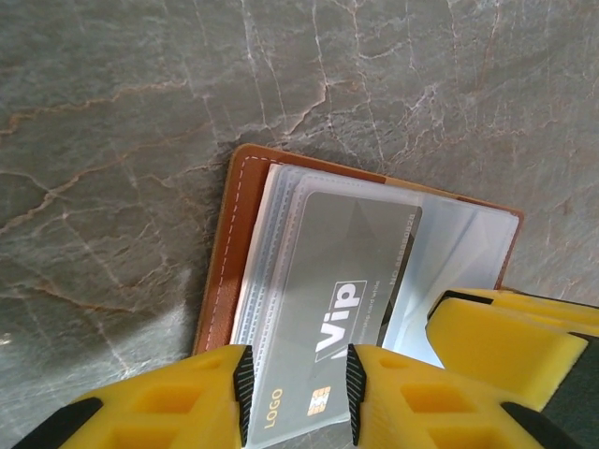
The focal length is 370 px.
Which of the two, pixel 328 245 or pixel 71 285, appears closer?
pixel 71 285

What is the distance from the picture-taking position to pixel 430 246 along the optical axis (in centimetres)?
14.7

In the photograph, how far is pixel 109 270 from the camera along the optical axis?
0.091 m

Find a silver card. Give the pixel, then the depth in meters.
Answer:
(346, 271), 0.120 meters

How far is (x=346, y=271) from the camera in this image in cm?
12.0

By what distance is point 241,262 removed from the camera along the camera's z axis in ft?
0.338

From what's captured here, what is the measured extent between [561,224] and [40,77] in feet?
0.917

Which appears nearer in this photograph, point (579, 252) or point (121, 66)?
point (121, 66)

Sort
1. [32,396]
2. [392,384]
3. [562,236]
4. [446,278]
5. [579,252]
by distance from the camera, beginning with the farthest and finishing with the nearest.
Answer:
[579,252], [562,236], [446,278], [32,396], [392,384]

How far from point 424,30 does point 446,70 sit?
0.019 metres

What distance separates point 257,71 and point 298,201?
3.6 cm

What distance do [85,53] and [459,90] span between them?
0.128 metres

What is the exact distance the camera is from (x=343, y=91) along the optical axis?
0.371 ft

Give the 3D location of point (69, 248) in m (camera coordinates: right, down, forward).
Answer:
(-0.052, 0.005, 0.085)

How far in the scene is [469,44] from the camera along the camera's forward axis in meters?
0.138

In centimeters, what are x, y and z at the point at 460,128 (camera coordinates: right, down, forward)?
(6.8, -4.0, 15.0)

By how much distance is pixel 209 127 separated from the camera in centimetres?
9.4

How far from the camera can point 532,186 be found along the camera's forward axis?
200mm
